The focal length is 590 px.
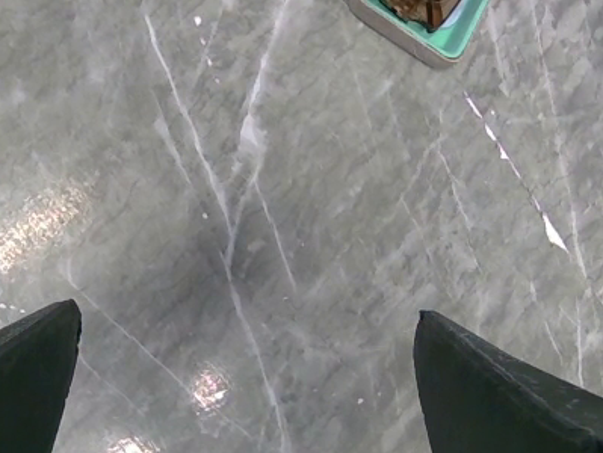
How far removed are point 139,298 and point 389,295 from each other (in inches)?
5.08

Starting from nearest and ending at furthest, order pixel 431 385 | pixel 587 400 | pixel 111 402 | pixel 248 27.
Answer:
1. pixel 587 400
2. pixel 431 385
3. pixel 111 402
4. pixel 248 27

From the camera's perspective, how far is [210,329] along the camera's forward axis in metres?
0.287

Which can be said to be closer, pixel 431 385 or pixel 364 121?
pixel 431 385

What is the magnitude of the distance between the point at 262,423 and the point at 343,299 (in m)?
0.075

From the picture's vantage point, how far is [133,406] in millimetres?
275

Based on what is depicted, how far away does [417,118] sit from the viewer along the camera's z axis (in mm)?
324

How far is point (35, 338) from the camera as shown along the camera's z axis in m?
0.118

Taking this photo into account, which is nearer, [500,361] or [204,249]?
[500,361]

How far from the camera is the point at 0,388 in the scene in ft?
0.337

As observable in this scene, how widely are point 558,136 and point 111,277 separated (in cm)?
26.1

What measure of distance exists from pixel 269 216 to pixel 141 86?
8.8cm

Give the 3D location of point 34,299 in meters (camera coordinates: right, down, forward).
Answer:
(-0.123, 0.034, 0.263)

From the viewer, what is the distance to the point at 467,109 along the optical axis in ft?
1.093

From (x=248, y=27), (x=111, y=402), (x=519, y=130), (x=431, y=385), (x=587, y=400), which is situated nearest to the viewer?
(x=587, y=400)

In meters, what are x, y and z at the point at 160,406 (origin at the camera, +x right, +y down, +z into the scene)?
(-0.068, 0.087, 0.279)

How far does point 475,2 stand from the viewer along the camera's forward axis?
322 mm

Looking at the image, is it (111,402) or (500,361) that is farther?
(111,402)

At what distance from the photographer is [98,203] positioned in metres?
0.274

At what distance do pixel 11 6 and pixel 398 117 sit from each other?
0.196 m

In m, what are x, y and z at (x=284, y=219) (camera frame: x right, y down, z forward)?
(-0.009, -0.003, 0.300)

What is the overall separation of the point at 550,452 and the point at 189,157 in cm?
23.5

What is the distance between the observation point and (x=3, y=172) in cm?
26.2
